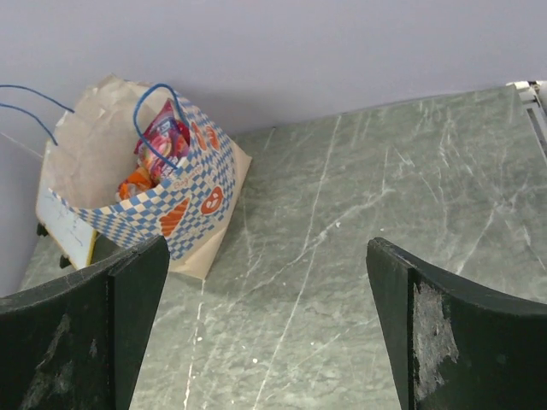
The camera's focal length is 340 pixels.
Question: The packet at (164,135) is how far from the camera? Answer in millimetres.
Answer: Its depth is about 576 mm.

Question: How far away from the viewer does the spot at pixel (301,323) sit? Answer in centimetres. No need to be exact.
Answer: About 54 cm.

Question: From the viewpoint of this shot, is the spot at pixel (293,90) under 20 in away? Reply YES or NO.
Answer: NO

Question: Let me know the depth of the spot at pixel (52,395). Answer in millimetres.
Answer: It's about 75 mm away.

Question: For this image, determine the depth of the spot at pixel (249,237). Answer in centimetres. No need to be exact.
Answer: It's 65 cm away.

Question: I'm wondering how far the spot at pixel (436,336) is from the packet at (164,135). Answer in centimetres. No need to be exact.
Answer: Roughly 57 cm in a straight line.

